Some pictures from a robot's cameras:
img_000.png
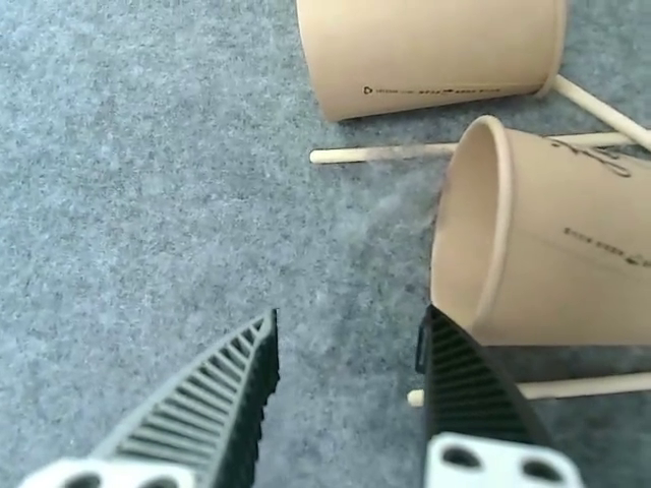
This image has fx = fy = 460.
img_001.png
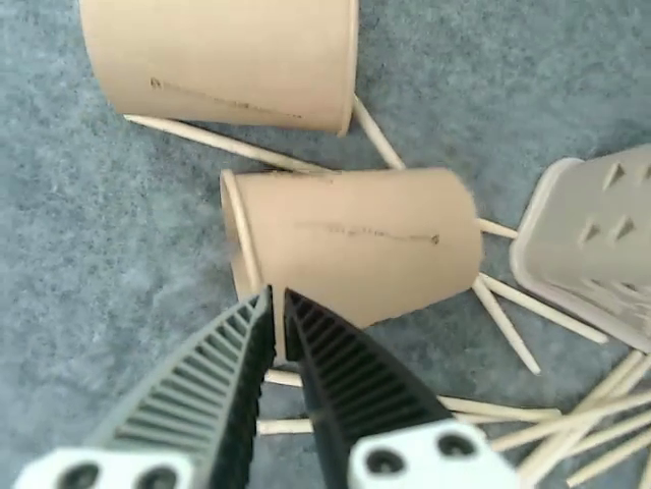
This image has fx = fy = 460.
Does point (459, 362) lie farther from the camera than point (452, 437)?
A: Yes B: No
A: Yes

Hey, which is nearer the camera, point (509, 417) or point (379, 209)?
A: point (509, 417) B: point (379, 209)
B: point (379, 209)

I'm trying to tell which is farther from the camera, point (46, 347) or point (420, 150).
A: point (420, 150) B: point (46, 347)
A: point (420, 150)

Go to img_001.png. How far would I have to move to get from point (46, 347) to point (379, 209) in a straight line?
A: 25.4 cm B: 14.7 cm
B: 14.7 cm

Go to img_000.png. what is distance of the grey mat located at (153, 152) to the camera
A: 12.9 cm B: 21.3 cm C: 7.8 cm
B: 21.3 cm

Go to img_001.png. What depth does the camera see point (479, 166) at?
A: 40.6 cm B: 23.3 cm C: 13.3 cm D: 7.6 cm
B: 23.3 cm

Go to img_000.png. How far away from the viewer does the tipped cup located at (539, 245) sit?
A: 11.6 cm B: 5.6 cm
A: 11.6 cm

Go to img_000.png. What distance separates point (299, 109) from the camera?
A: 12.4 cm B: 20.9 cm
B: 20.9 cm

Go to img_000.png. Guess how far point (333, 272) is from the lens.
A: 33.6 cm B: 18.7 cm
B: 18.7 cm

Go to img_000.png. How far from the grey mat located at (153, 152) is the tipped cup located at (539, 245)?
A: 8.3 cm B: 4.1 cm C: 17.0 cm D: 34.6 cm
C: 17.0 cm

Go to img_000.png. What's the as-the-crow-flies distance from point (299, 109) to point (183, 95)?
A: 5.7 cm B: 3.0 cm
A: 5.7 cm

